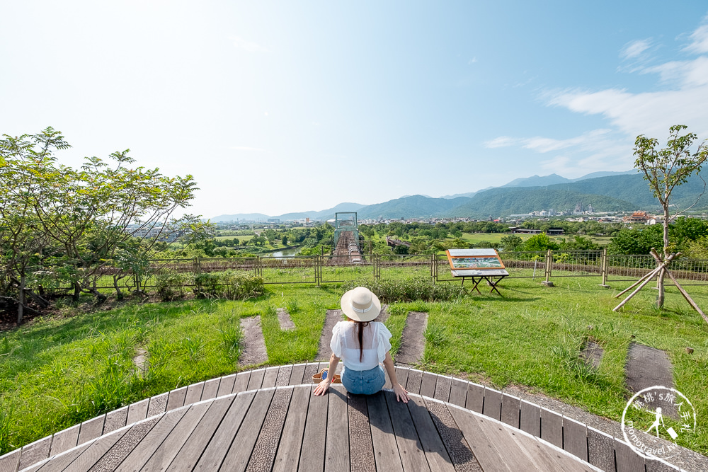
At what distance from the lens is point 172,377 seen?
331 cm

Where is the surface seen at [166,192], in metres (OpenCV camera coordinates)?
(-6.01, -1.40, 8.75)

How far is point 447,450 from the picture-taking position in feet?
5.38

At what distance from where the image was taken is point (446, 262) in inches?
582

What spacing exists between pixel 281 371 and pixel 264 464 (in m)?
1.66

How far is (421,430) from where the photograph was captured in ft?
5.87

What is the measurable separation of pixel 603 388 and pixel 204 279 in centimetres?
881

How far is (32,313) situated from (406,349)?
32.8 feet

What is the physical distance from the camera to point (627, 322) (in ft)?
17.9

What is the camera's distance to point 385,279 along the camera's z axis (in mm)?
8672

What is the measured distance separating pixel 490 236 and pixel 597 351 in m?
72.1

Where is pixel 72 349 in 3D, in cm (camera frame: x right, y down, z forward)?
(-433, 175, 421)

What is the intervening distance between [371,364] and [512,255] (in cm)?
1933

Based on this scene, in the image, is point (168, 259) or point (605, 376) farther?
point (168, 259)

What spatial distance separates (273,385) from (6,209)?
932 centimetres

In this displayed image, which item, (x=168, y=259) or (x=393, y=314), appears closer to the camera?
(x=393, y=314)

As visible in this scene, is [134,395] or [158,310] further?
[158,310]

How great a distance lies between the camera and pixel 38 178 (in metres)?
6.62

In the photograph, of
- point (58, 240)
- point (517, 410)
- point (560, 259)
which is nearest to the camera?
point (517, 410)

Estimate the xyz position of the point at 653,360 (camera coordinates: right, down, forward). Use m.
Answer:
(4.05, 1.69, 3.71)

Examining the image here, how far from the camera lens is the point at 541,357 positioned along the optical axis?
379cm

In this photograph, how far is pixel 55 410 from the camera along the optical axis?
107 inches

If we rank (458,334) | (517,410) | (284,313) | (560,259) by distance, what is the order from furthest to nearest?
(560,259) → (284,313) → (458,334) → (517,410)
